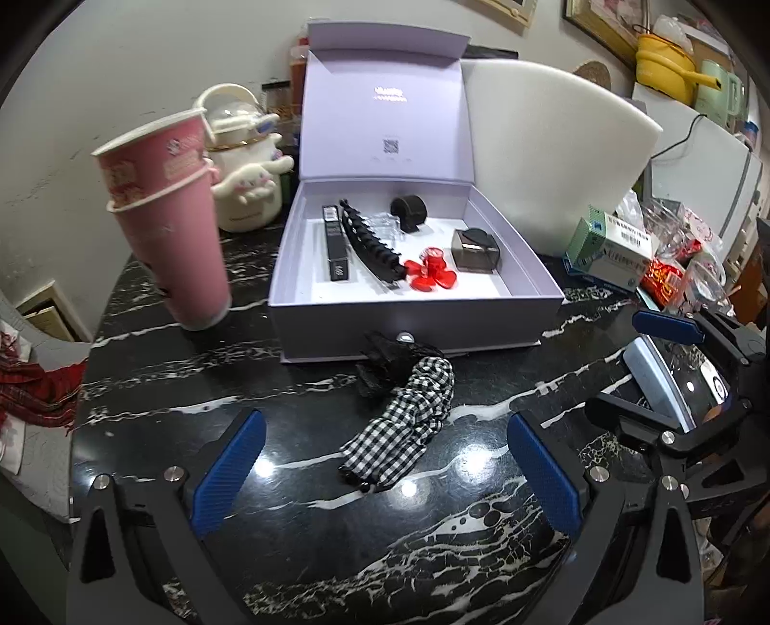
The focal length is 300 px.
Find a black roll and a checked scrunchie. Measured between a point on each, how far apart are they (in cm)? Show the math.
Black roll: pixel (409, 211), depth ≈ 32.3 cm
Checked scrunchie: pixel (409, 418), depth ≈ 16.3 cm
Gap across the image ≈ 18.5 cm
Depth gap = 32.3 - 16.3 = 16.0 cm
Straight-line distance = sqrt(gap across the image^2 + depth gap^2) = sqrt(18.5^2 + 16.0^2) = 24.5 cm
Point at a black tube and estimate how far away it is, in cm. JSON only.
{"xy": [336, 245], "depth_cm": 27.4}
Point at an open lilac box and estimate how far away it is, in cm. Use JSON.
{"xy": [414, 317], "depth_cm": 19.8}
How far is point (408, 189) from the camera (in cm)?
34.6
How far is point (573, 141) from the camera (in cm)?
24.0
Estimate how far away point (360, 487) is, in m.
0.157
